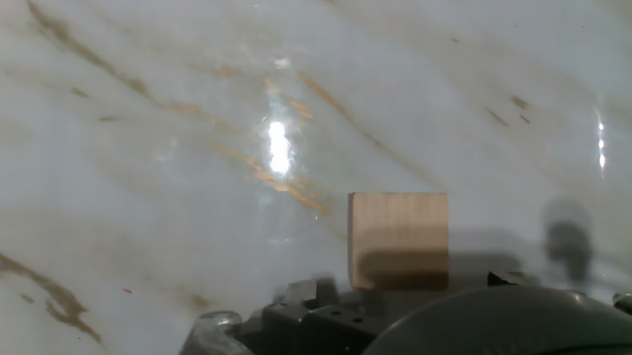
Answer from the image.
> How wide must the gripper open to fit around the block?
~5.0 centimetres
> What's the z-distance of the block from the camera?
~22.8 centimetres
